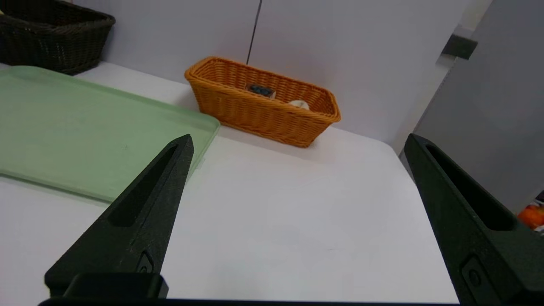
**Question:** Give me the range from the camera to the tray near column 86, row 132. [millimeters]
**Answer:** 395 millimeters.

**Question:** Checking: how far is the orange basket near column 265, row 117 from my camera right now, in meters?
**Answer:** 0.503 meters.

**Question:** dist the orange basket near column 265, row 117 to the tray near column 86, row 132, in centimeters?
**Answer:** 28.0 centimeters.

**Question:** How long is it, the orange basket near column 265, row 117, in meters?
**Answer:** 0.253 meters.

